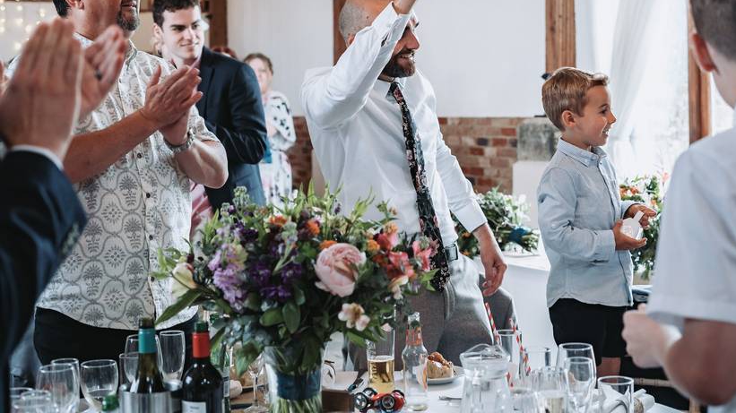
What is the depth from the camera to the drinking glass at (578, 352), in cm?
199.7
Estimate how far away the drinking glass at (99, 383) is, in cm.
206.1
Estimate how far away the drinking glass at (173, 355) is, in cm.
203.3
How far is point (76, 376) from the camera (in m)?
2.00
